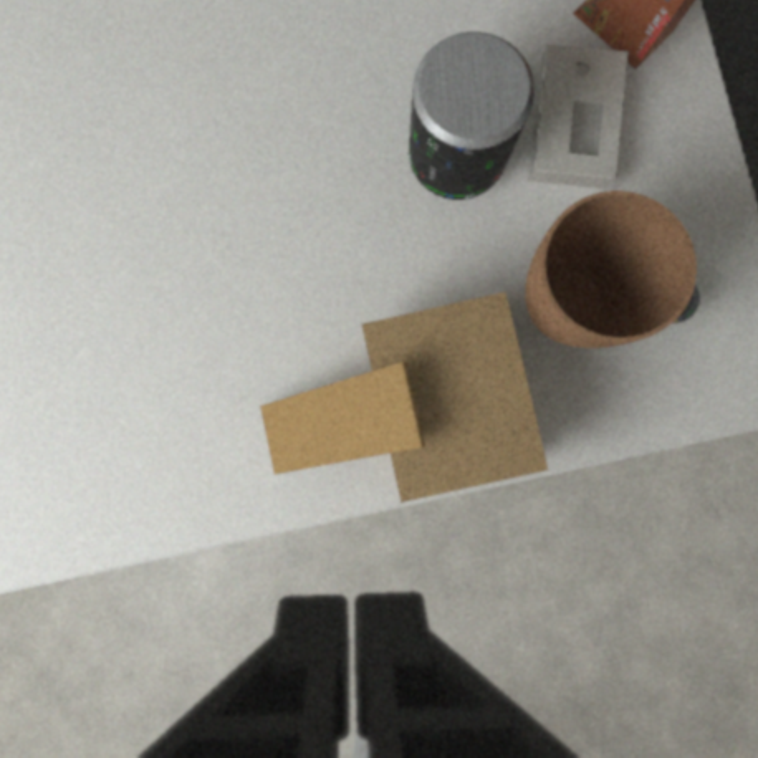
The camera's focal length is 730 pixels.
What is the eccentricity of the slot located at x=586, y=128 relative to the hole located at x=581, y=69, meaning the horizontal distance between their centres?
4.4 centimeters
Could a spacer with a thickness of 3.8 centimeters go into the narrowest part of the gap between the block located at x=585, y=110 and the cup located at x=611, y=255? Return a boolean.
true
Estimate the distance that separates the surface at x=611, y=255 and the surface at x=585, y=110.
12.1 centimeters
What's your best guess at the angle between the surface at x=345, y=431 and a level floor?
45 deg
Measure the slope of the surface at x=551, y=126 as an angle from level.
0 deg
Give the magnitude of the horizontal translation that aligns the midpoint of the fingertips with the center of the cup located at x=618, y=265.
18.1 centimeters
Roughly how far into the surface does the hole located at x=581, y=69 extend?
0.4 centimeters
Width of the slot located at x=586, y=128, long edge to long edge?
2.1 centimeters
